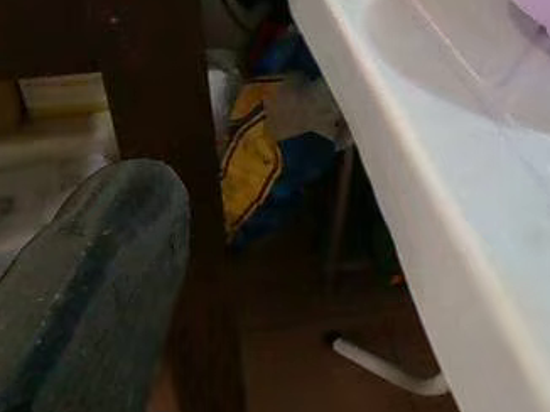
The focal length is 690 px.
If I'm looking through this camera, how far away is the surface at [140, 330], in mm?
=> 84 millimeters.
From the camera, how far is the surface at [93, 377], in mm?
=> 71 millimeters.
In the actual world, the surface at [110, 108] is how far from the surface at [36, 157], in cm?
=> 56.1 centimeters.
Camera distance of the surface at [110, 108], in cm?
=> 42.7 centimeters.
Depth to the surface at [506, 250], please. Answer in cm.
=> 15.4 centimeters.
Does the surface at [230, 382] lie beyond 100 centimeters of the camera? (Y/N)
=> N.
